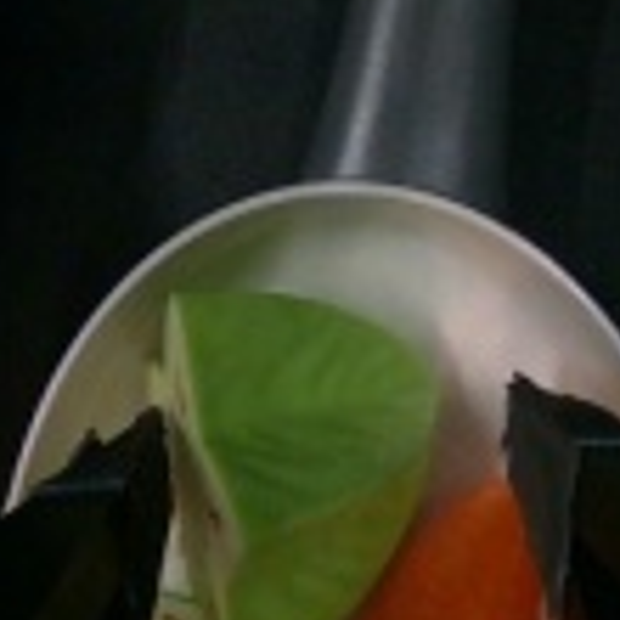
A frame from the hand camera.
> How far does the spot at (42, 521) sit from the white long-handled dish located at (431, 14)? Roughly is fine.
88 millimeters
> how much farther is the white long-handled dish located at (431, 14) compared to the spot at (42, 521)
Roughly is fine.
44 millimeters
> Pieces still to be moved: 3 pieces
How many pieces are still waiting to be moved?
There are 3 pieces still to be moved.
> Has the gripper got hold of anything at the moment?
It doesn't look like it's holding anything, as its jaws are spread apart over the round dish.
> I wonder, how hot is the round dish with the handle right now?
I can't tell how hot the dish is from a photo.
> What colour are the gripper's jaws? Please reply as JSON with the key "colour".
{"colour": "black"}
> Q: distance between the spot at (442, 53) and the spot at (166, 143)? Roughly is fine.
50 millimeters
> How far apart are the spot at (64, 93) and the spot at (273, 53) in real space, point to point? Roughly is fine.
38 millimeters
